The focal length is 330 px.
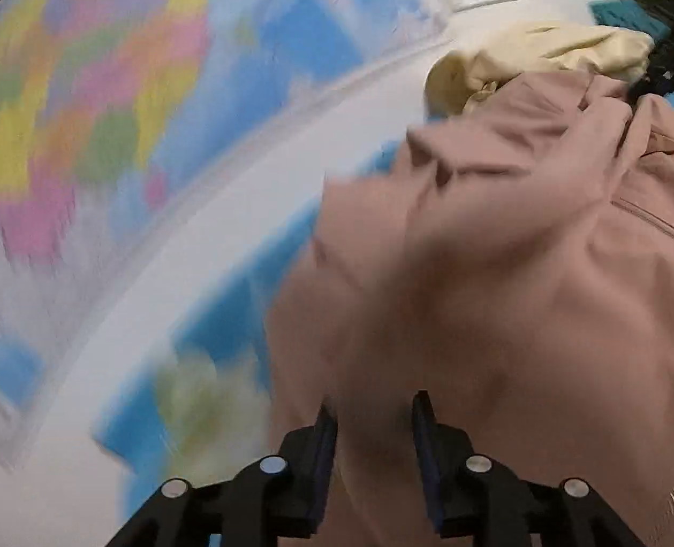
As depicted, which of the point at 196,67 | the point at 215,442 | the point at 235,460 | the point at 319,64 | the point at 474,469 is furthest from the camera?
the point at 319,64

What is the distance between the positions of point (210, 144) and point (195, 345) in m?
0.198

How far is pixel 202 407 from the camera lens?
10.20 inches

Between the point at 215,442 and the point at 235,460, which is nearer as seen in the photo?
the point at 235,460

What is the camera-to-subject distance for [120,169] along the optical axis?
0.253 m

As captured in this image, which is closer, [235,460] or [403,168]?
[235,460]

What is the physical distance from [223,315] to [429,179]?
231 millimetres

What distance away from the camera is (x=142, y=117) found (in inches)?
9.74

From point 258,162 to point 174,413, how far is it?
0.914 feet

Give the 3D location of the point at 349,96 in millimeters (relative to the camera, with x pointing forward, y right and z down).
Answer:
(323, 9, -193)

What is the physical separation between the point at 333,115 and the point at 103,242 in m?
0.263

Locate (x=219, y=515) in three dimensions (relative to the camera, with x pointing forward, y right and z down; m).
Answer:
(0.059, -0.030, 0.055)

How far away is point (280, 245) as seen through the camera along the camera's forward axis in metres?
0.323

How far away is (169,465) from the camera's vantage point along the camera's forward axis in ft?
0.746

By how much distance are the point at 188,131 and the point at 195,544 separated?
31.3 cm

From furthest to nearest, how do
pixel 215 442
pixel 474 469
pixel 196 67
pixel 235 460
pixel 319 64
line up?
pixel 319 64
pixel 196 67
pixel 215 442
pixel 235 460
pixel 474 469

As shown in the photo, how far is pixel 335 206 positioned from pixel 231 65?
0.188m

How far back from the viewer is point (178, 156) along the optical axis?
274 millimetres

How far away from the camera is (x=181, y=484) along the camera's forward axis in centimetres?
6.4

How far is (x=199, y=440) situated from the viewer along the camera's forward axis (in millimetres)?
229

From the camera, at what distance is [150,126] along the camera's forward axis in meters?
0.254

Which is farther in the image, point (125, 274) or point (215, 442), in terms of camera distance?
point (125, 274)

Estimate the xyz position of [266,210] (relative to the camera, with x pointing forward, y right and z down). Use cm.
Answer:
(32.6, -7.1, -6.5)
